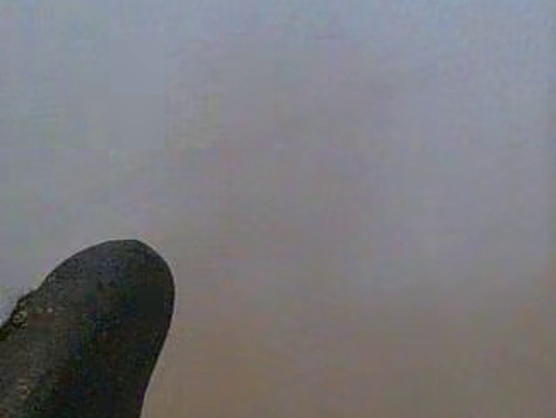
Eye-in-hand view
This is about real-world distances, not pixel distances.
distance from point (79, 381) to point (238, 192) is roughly 43 centimeters
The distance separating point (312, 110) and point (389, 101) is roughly 5 centimeters.
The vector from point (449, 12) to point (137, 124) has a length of 22 centimeters.
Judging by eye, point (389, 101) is 48 centimeters from the camera.
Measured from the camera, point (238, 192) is 51 centimeters away.
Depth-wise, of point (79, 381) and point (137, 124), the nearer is point (79, 381).
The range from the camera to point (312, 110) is 48 centimeters.
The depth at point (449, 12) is 45 centimeters.
